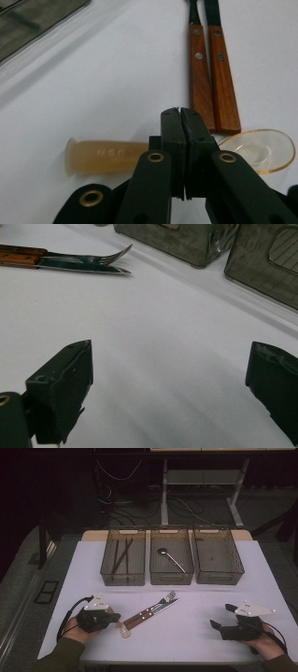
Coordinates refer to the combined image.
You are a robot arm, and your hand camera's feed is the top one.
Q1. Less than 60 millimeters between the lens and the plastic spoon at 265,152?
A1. No

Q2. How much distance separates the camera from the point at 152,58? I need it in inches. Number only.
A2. 6.5

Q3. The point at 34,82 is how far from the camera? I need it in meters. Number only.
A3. 0.152

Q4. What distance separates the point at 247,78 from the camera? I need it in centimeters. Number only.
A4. 15.7

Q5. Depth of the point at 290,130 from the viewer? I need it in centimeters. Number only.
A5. 13.7

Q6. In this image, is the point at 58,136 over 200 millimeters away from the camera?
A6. No

